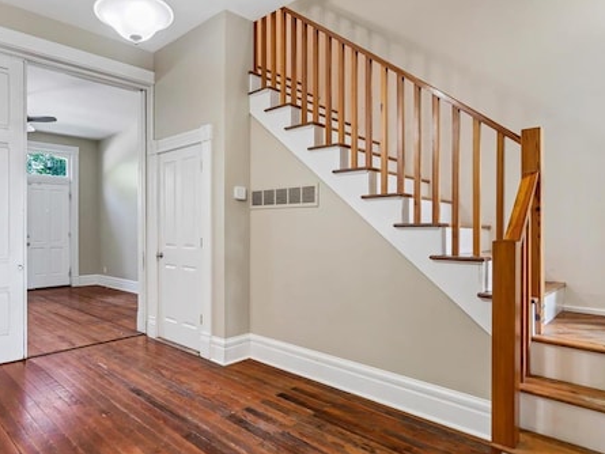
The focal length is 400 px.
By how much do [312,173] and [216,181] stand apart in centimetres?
94

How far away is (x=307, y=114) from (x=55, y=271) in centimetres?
671

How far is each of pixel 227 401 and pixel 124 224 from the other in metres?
5.81

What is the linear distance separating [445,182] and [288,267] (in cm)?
165

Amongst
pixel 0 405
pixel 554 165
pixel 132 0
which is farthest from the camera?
pixel 554 165

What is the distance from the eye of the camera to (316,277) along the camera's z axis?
135 inches

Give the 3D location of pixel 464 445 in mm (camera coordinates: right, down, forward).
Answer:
(915, 1262, 2475)

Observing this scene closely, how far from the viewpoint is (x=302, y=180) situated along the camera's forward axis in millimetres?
3507

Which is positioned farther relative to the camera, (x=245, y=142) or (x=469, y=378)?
(x=245, y=142)

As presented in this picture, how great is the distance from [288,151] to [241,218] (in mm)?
795

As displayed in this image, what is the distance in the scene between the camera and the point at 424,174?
3987 mm

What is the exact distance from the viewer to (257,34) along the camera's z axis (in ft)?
13.0

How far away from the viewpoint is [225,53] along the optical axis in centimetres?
367

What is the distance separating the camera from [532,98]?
137 inches

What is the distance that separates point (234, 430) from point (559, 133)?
128 inches

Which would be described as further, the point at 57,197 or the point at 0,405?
the point at 57,197

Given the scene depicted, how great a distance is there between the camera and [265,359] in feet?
12.3

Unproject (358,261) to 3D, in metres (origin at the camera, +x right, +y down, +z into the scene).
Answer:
(0.41, 0.27, 3.16)

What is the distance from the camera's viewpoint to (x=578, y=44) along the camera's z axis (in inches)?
130

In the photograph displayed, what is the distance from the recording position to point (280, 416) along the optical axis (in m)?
2.69

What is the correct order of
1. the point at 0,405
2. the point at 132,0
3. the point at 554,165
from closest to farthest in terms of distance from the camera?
the point at 132,0 < the point at 0,405 < the point at 554,165

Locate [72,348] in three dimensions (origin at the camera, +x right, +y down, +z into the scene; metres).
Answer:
(-2.36, 1.25, 3.86)

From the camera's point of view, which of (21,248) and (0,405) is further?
(21,248)
